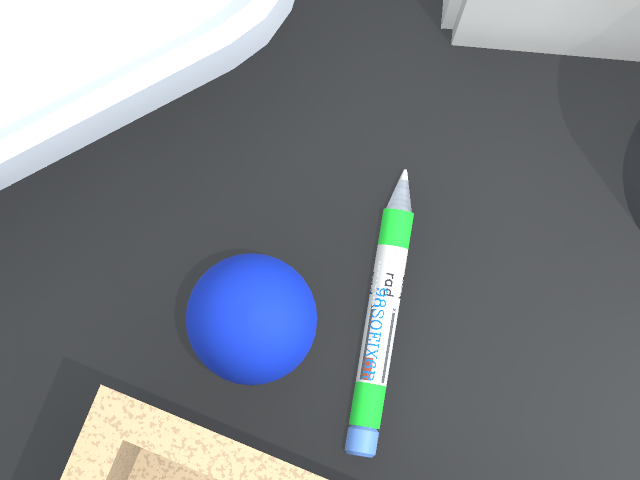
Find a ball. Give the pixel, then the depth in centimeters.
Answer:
(251, 319), 60.4 centimeters

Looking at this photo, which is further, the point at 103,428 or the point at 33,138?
the point at 33,138

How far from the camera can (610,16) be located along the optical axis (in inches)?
23.39

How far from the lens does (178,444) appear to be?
0.56 m

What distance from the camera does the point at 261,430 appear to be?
0.64 metres

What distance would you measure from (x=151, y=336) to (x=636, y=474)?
148mm

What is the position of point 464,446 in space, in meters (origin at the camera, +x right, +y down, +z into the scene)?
(0.042, 0.061, 0.638)

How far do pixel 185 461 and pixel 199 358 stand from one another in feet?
0.21

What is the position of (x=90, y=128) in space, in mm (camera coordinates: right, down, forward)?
(-66, -32, 626)

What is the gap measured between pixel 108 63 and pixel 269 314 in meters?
0.10

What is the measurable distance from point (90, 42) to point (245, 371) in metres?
0.11

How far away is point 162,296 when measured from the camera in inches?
25.28

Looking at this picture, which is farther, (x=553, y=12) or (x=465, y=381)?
(x=465, y=381)

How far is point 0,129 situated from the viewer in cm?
64.4

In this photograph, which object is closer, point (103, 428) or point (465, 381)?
point (103, 428)

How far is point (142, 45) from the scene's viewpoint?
2.123 feet

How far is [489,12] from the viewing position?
602mm

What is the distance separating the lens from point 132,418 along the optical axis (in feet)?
1.84
